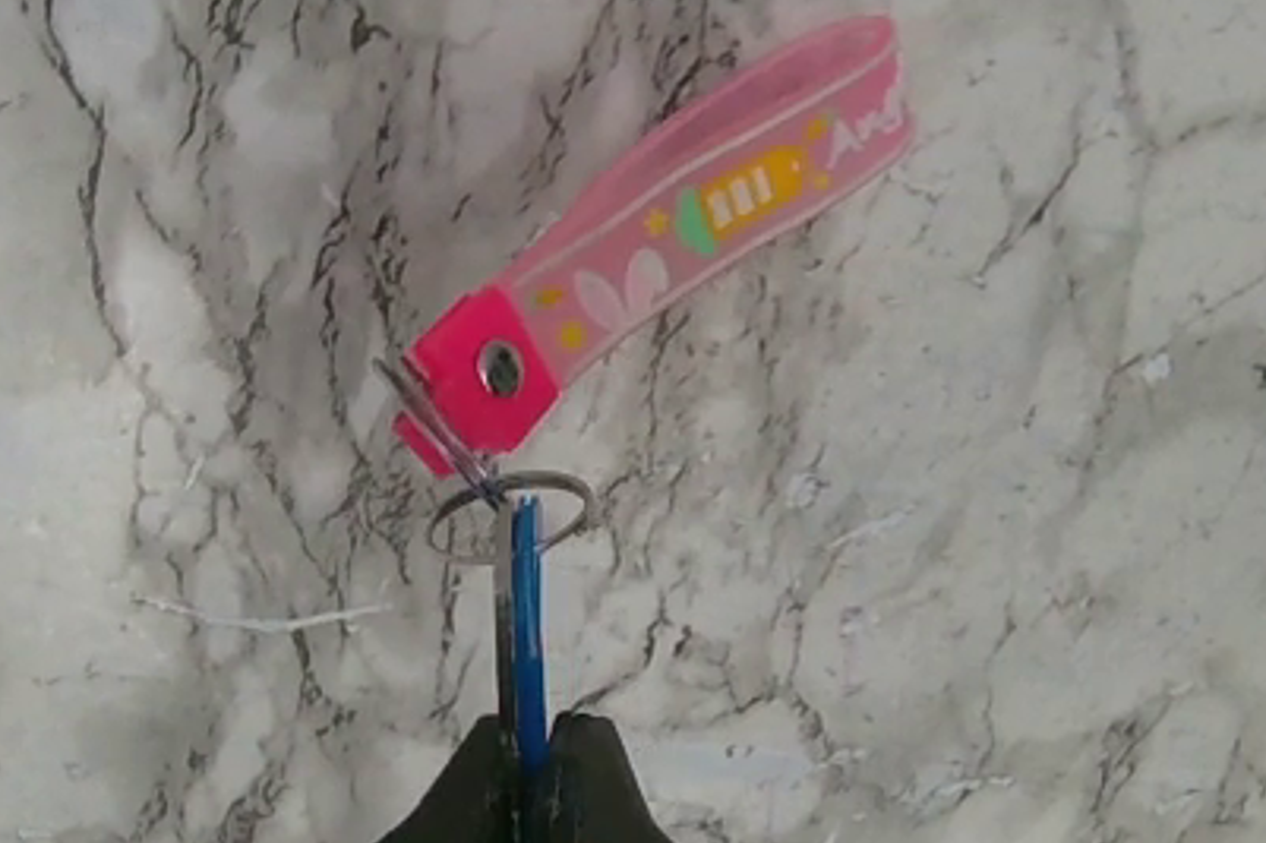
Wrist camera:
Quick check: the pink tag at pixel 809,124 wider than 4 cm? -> No
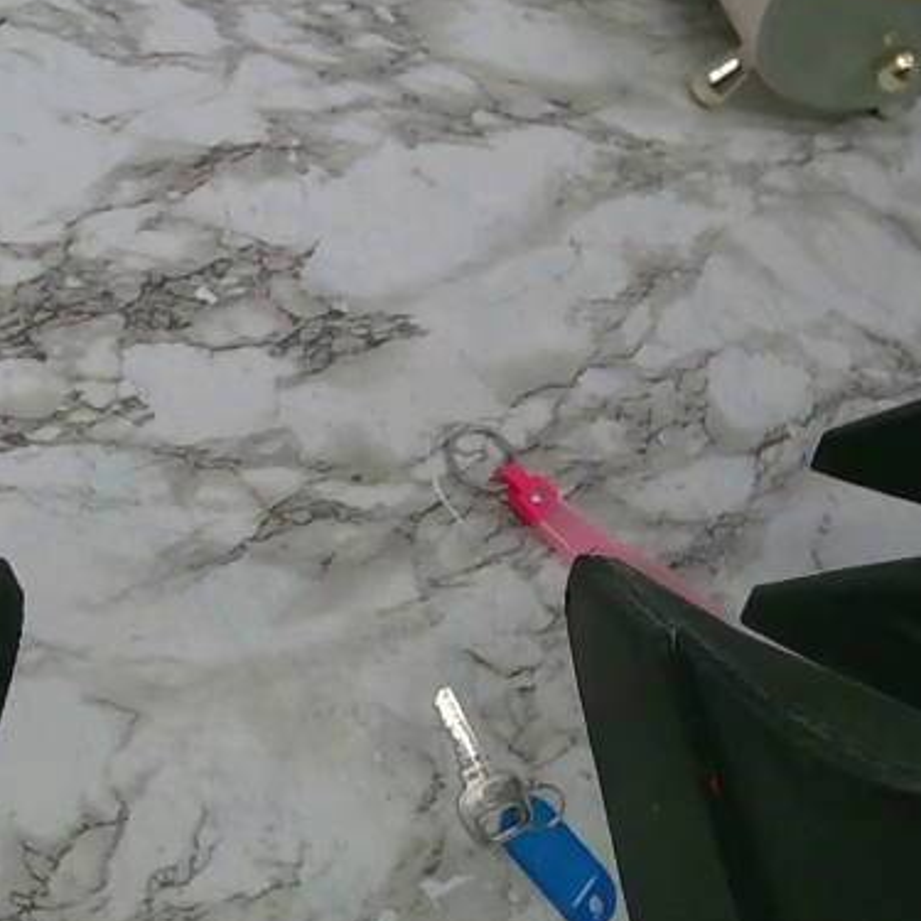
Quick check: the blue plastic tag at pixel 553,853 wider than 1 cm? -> Yes
